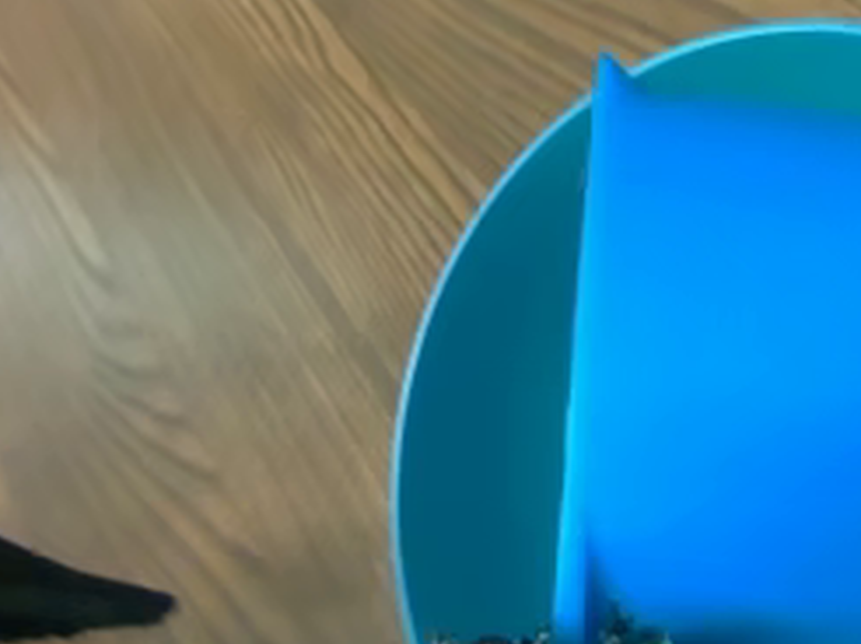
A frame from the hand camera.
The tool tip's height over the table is 20.6 centimetres.
